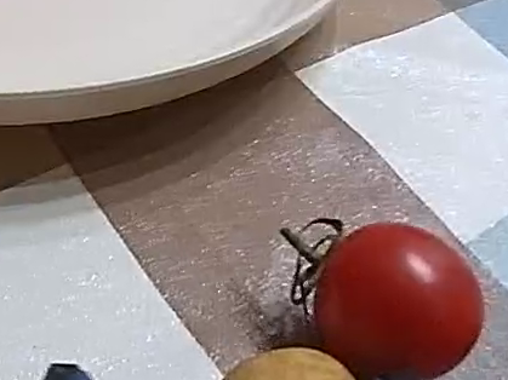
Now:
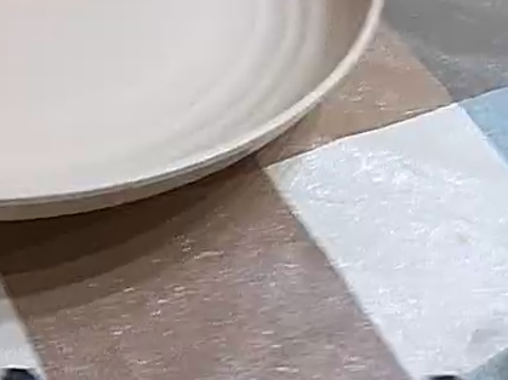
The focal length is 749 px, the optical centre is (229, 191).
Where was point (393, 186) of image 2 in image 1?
[408, 80]
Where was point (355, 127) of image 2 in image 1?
[367, 36]
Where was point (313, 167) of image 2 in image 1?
[336, 69]
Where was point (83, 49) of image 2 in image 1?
out of view
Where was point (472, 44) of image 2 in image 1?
out of view
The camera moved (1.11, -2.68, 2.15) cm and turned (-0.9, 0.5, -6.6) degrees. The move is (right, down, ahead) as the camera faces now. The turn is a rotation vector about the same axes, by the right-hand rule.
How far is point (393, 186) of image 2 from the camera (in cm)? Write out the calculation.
Match in image 1: (408, 80)
Lens distortion: small
Corrected for the turn = (408, 80) rotated by (0.9, -0.5, 6.6) degrees = (414, 89)
Disparity in y = 89 − 186 = -97 px
Pixels from centre = 89 − 191 = -102 px
Depth = (focal length × move down − pixels from centre × move ahead) / disparity = (749 × (-2.68) − (-102) × 2.15) / (-97) = (-2007.32 − (-219.3)) / (-97) = -1788.02 / (-97) = 18.4 cm
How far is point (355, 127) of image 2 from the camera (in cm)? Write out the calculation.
Match in image 1: (367, 36)
Lens distortion: small
Corrected for the turn = (367, 36) rotated by (0.9, -0.5, 6.6) degrees = (378, 41)
Disparity in y = 41 − 127 = -86 px
Pixels from centre = 41 − 191 = -150 px
Depth = (focal length × move down − pixels from centre × move ahead) / disparity = (749 × (-2.68) − (-150) × 2.15) / (-86) = (-2007.32 − (-322.5)) / (-86) = -1684.82 / (-86) = 19.6 cm
